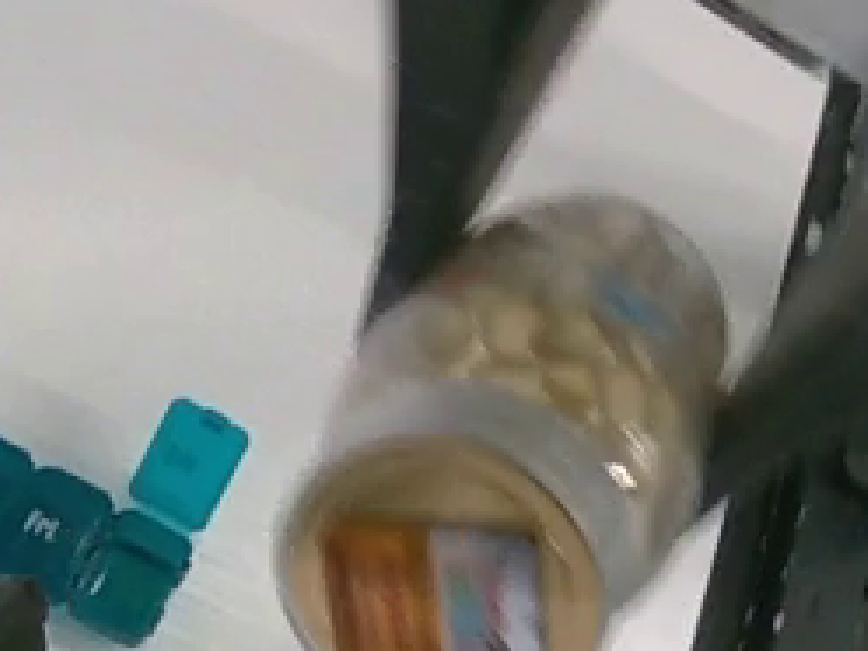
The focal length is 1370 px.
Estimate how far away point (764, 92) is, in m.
0.63
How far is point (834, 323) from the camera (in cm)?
17.7
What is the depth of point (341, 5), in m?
0.58
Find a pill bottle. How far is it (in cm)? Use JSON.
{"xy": [502, 488], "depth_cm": 15.2}
